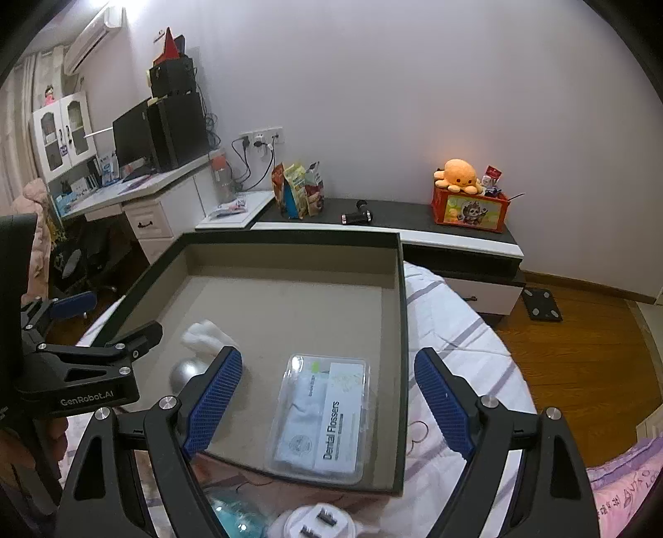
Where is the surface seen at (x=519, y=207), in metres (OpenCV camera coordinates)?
(1.007, -0.401, 1.007)

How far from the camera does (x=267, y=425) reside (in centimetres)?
16.9

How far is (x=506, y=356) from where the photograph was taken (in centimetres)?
19.5

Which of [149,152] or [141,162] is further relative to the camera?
[141,162]

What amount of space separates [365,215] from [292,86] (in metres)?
0.72

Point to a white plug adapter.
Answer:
(319,521)

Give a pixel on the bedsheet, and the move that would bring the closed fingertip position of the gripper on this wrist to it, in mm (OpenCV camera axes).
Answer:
(456, 331), offset (123, 9, 92)

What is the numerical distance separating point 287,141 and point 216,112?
1.505 ft

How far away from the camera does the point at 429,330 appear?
8.88 inches

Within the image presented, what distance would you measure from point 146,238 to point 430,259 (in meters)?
1.29

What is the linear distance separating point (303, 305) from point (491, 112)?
3.980 ft

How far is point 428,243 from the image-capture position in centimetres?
89.7

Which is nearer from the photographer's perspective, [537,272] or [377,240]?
[377,240]

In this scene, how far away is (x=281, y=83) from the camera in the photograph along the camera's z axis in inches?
36.14

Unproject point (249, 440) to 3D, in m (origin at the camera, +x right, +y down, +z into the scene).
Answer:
(-0.057, 0.117, 0.158)

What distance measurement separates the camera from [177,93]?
2.622 feet

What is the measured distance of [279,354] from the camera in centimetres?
22.0

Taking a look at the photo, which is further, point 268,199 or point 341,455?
point 268,199

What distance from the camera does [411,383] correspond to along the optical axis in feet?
0.61
